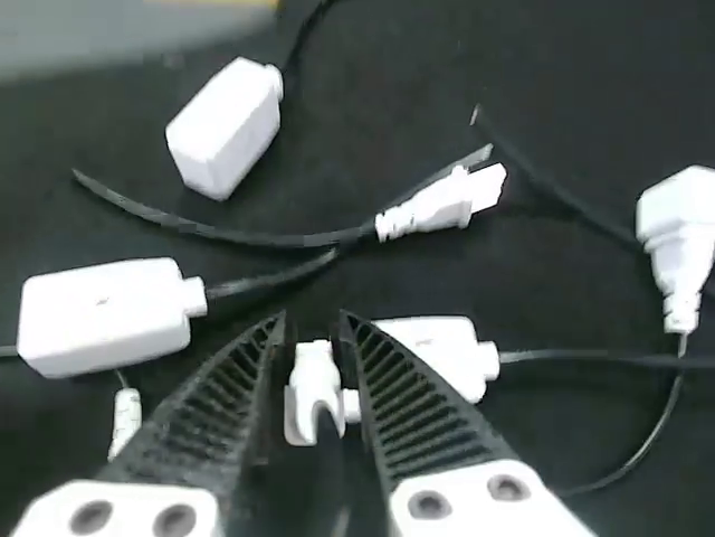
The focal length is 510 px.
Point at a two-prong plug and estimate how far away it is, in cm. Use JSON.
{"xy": [441, 204], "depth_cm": 19.5}
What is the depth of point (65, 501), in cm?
7.2
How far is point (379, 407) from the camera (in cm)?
9.6
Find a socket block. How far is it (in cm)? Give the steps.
Position in the image: (102, 313)
Endpoints: (101, 264), (119, 366)
Span in pixels = sqrt((119 - 101)^2 + (366 - 264)^2) = 104 px
Actual span ≈ 3.4 cm
Depth = focal length * actual span / span in pixels = 510 * 3.4 / 104 = 16.7 cm
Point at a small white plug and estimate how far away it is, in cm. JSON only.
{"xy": [313, 385], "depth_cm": 11.8}
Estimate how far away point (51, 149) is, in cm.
21.1
